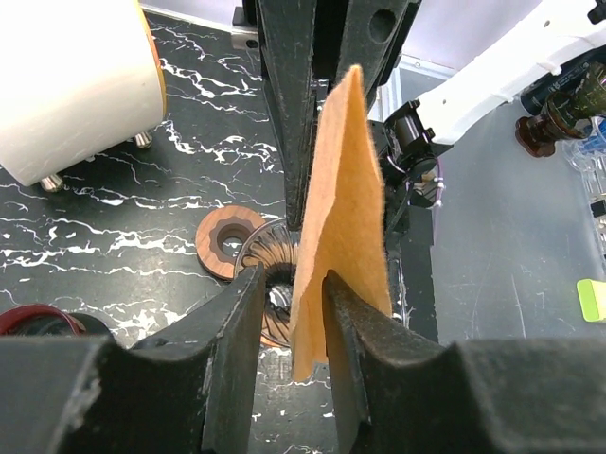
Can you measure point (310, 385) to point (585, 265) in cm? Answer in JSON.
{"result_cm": 57.0}
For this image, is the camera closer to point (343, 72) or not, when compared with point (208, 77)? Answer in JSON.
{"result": true}
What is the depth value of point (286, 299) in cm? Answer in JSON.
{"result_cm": 36.7}
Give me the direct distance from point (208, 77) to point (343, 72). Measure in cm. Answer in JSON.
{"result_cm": 52.8}
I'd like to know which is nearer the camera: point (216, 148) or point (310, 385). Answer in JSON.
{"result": "point (310, 385)"}
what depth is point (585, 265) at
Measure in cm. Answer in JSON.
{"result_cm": 67.5}
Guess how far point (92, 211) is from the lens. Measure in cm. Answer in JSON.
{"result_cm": 47.1}
